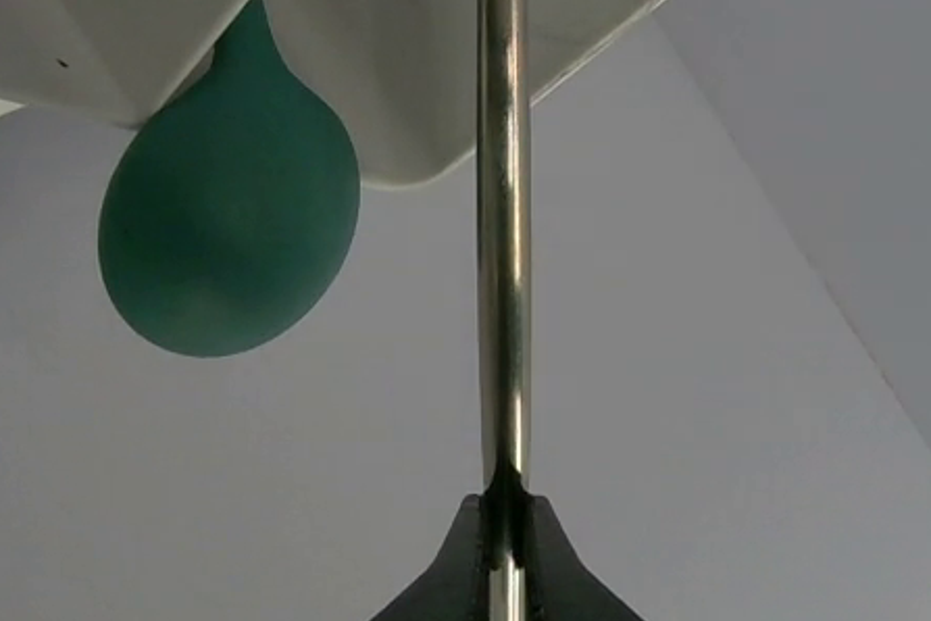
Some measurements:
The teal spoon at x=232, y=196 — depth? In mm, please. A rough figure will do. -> 106 millimetres
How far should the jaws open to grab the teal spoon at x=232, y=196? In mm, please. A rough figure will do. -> 41 millimetres
